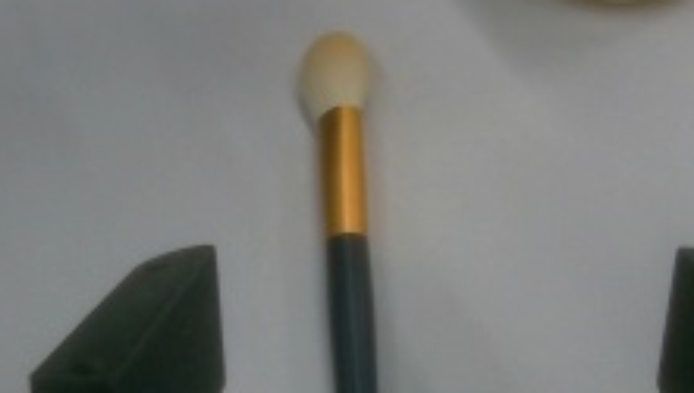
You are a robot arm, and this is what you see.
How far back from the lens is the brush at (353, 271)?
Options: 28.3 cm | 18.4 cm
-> 18.4 cm
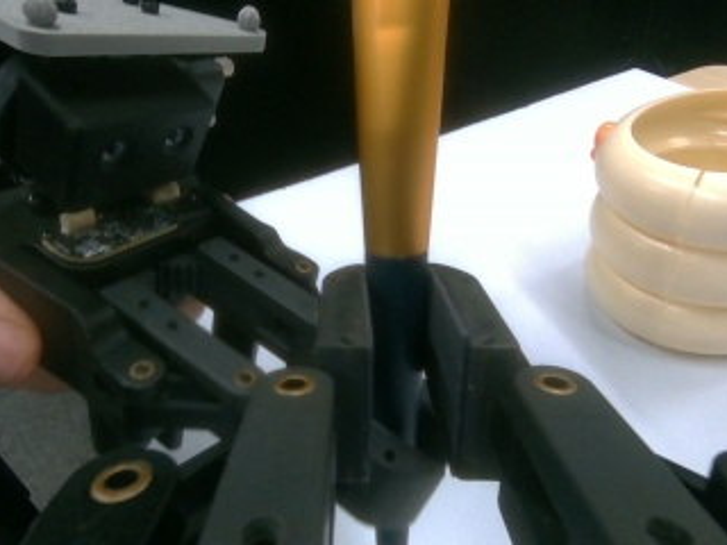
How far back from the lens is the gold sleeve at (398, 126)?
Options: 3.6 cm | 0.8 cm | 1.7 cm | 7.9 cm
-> 7.9 cm
